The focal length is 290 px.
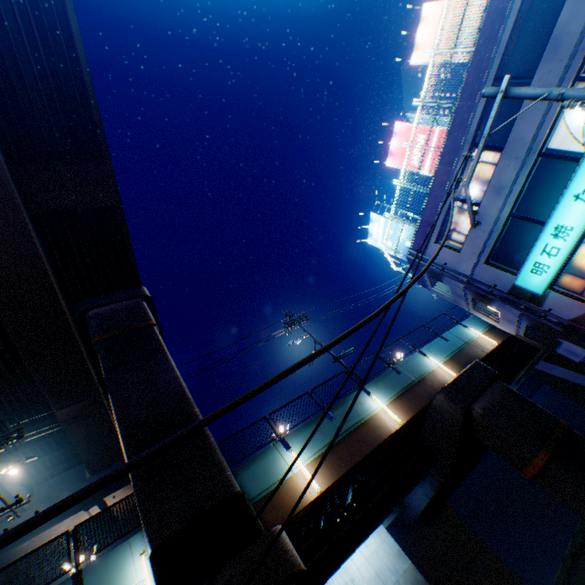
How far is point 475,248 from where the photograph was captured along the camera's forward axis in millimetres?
16062

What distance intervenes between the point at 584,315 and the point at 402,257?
10675 mm

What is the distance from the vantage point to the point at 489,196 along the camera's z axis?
1488 cm

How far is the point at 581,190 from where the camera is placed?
12094mm

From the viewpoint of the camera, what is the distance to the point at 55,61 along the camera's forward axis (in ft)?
43.0

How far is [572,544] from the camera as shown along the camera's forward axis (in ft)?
63.3

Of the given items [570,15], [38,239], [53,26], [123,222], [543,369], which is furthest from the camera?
[543,369]

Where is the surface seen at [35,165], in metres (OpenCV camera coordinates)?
(-12.28, -6.04, 13.96)

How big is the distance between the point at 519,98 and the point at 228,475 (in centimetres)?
1347

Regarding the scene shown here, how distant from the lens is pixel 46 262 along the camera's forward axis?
15.2 m

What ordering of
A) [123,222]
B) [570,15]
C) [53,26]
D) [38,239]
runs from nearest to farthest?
[570,15] < [53,26] < [38,239] < [123,222]

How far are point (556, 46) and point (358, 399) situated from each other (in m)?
17.1

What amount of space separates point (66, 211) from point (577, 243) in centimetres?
2501

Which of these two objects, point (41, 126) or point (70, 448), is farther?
point (70, 448)

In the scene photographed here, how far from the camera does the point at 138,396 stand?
13133mm

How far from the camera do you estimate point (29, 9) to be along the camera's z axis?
39.2ft

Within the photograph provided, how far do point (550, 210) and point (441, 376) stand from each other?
9.67 metres

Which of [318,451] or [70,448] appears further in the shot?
[70,448]

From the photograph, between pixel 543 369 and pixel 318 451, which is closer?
pixel 318 451

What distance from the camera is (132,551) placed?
30.2 ft

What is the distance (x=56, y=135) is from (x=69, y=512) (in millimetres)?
26603

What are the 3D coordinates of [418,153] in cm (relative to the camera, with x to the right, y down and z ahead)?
(748, -830, 1741)

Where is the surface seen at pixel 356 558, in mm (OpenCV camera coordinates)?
(3608, 14865, 16375)
